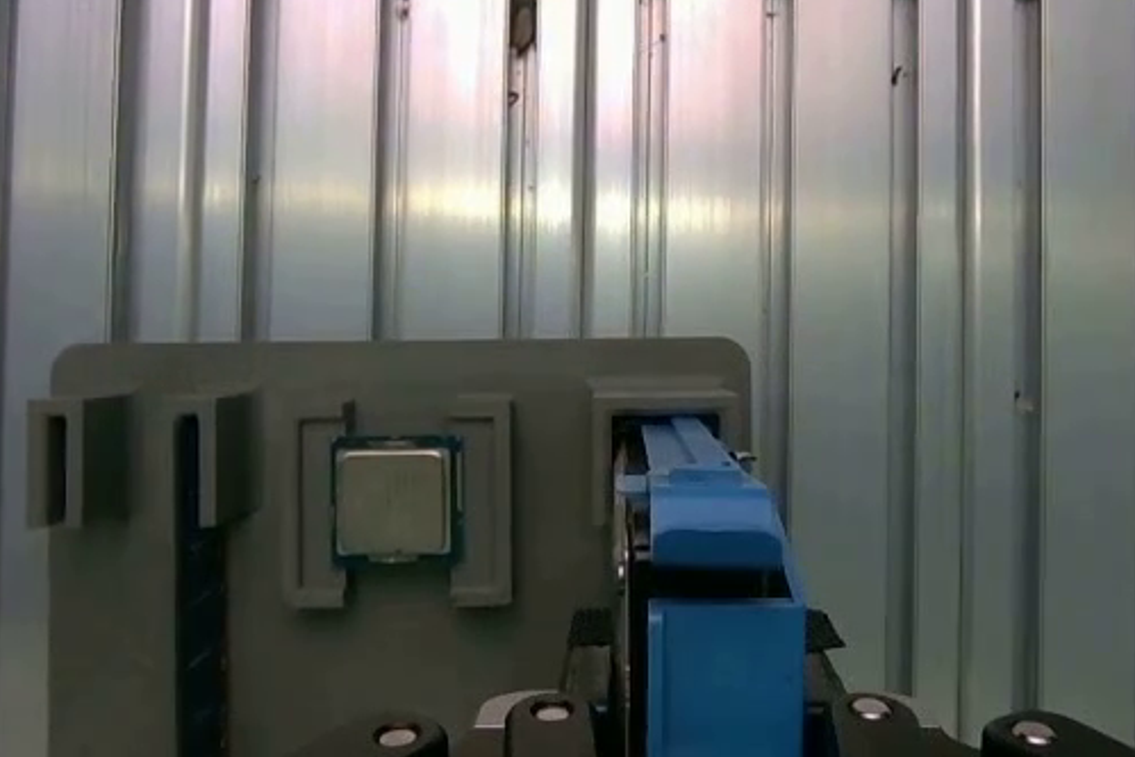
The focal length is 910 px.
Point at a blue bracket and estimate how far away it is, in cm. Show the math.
Location: (726, 612)
Opposite edges: (649, 613), (804, 611)
Size in the image = √((804 − 649)² + (613 − 611)²) = 155 px
Physical size ≈ 2.0 cm
Distance = focal length × physical size ÷ size in the image = 910 × 2.0 ÷ 155 = 11.7 cm
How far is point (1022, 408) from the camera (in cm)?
28.6
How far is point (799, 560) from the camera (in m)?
0.28
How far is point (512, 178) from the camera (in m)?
0.28
